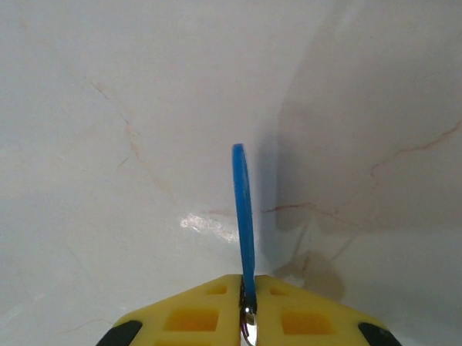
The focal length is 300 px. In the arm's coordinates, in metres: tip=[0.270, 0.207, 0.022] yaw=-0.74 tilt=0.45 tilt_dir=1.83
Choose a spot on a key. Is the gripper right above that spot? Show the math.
Key: at (244, 220)
Where the gripper would land: (262, 271)
Error right in the picture ≈ 0.003 m
Error up in the picture ≈ 0.027 m
Picture right, in the arm's axes = (cos(yaw), sin(yaw)) = (cos(-0.74), sin(-0.74)) = (0.738, -0.674)
Picture up, in the arm's axes = (-sin(yaw), cos(yaw)) = (0.674, 0.738)
Move = error right × picture right + error up × picture up = 0.003 × (0.738, -0.674) + 0.027 × (0.674, 0.738) = (0.020, 0.018) m
Target = tip + move = (0.270, 0.207) + (0.020, 0.018) = (0.290, 0.225) m
Distance to move = √(0.020² + 0.018²) = 0.027 m
Lined up (within 0.02 m)? 0.027 ≥ 0.02, so no
